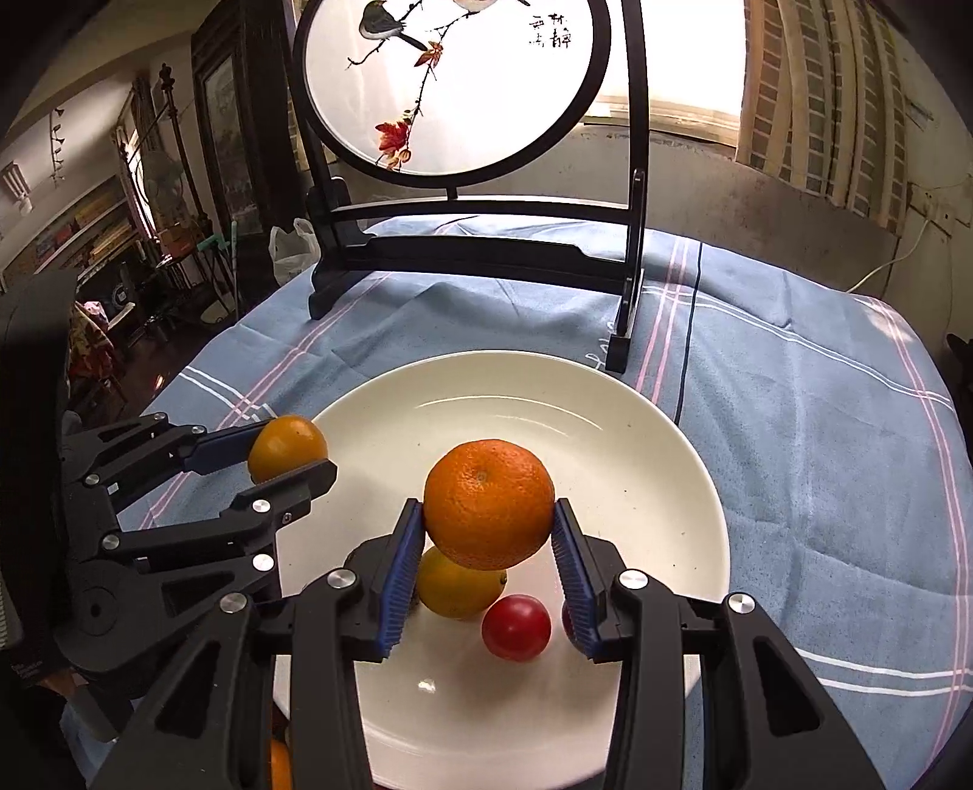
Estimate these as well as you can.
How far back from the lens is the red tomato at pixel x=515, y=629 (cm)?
Maybe 13.5 cm.
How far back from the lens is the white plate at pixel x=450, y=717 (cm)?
Maybe 12.9 cm.
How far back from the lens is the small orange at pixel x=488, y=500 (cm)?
Maybe 10.6 cm.
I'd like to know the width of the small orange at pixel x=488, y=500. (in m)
Just about 0.040 m.
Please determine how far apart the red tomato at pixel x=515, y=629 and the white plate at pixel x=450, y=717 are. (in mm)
Best guess: 58 mm.
